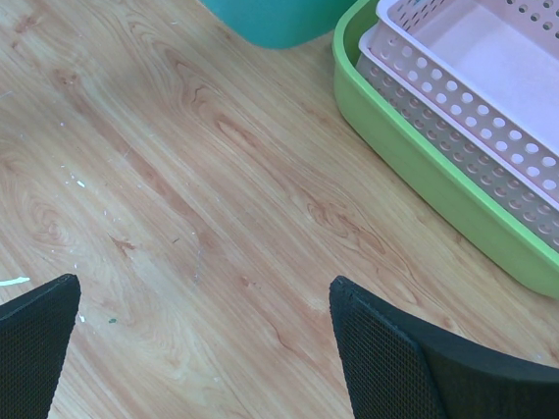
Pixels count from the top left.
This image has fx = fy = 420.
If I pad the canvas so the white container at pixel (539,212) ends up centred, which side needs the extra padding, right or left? Right
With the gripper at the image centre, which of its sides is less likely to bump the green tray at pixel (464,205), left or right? Left
